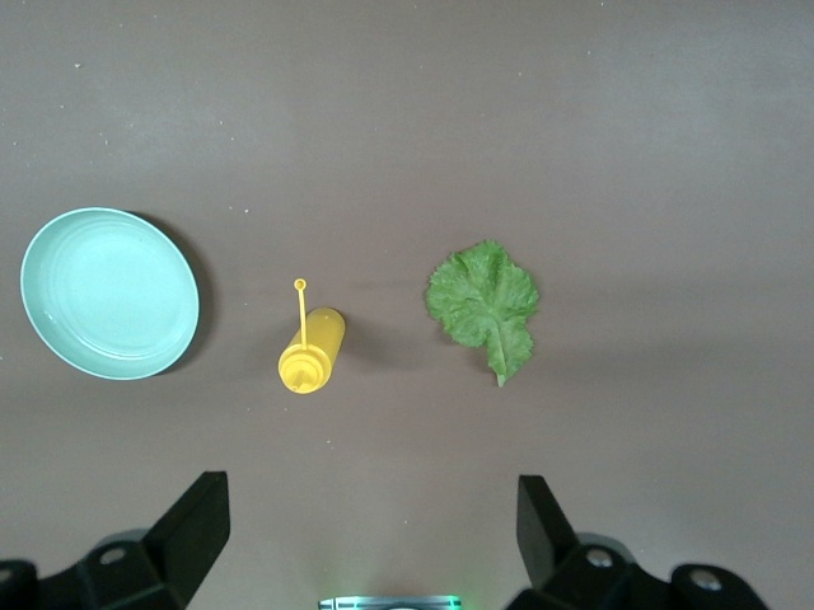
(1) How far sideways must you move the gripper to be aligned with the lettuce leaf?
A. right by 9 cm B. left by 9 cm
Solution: A
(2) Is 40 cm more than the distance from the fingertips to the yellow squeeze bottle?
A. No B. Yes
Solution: B
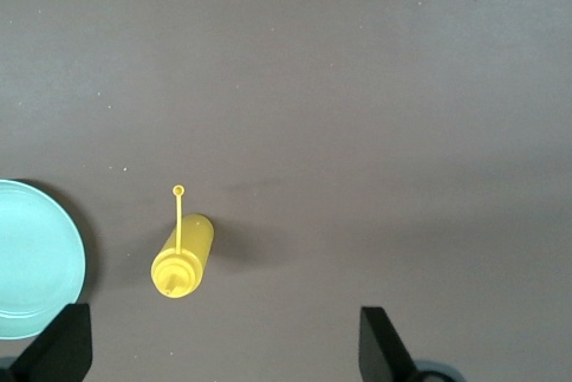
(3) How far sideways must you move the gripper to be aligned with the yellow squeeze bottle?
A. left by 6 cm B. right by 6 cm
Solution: A
